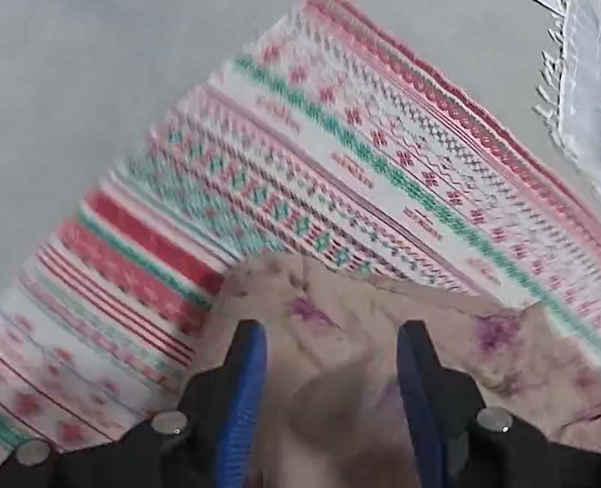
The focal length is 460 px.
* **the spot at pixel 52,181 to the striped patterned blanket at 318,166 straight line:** 19 centimetres
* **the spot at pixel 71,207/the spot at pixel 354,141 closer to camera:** The spot at pixel 71,207
